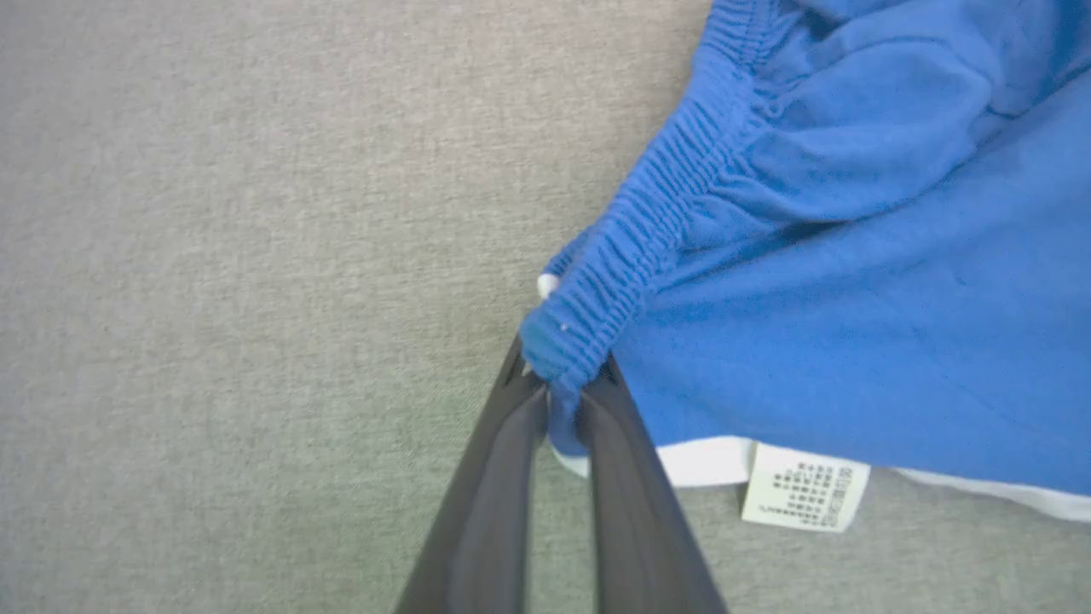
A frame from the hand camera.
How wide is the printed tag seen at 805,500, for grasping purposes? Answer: 21 millimetres
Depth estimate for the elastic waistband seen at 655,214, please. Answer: 114 millimetres
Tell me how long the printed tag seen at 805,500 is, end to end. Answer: 30 millimetres
